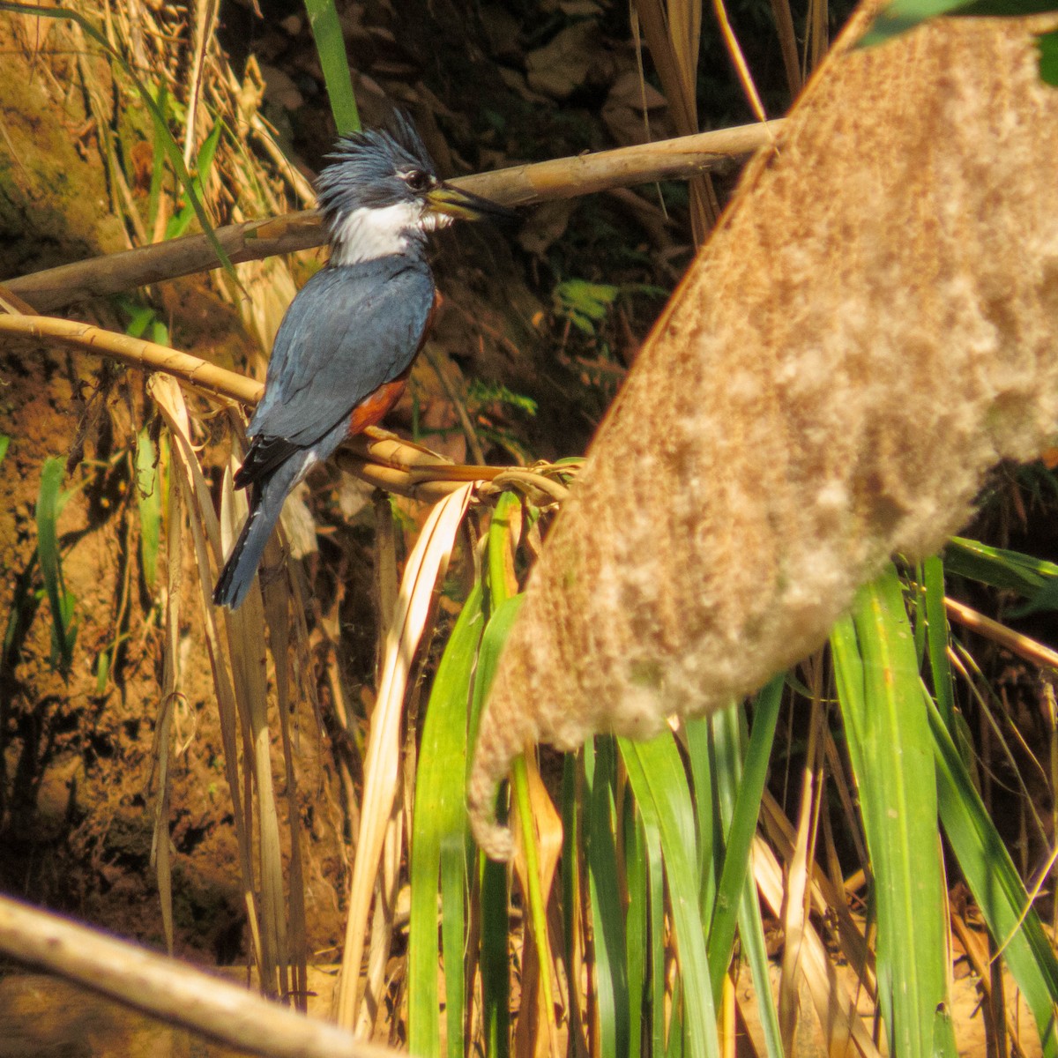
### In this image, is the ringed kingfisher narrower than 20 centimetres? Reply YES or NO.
YES

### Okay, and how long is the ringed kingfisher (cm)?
Around 39.9 centimetres

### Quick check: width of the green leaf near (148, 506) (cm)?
Around 1.6 centimetres

